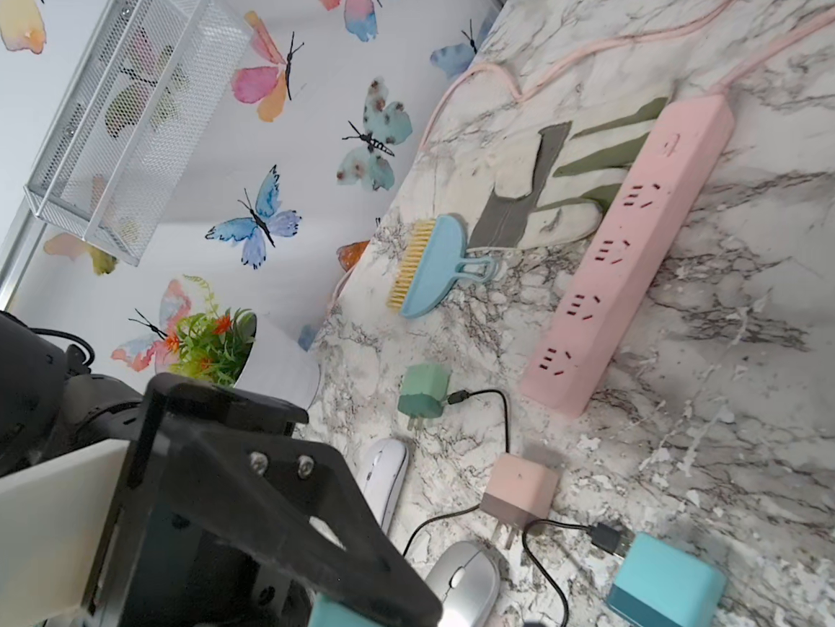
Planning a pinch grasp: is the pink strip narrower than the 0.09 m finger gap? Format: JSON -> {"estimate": true}
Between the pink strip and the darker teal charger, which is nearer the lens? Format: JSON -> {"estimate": "darker teal charger"}
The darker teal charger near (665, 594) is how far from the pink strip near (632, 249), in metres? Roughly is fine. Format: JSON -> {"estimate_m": 0.21}
